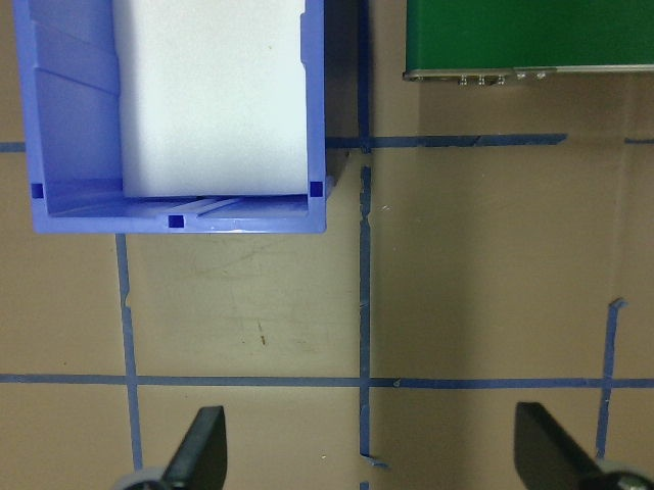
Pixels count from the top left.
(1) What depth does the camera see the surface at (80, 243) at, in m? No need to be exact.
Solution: 0.47
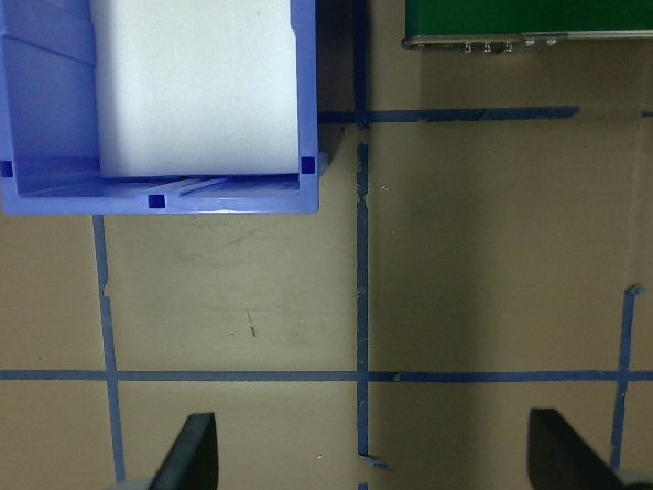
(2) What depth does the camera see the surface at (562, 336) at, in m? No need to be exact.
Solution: 0.47
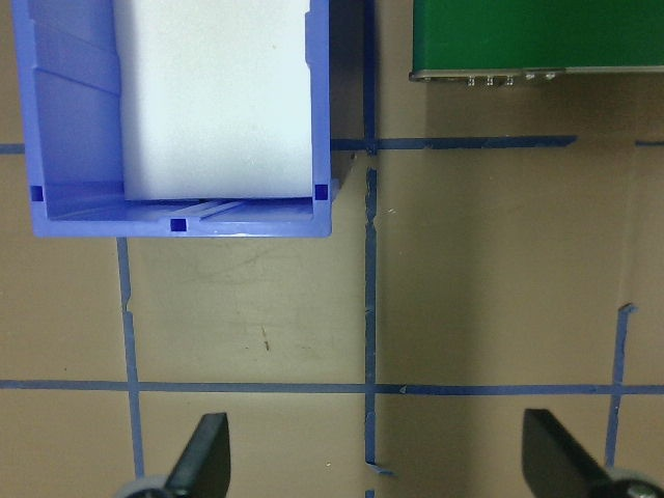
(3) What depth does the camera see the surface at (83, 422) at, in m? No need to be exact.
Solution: 0.50
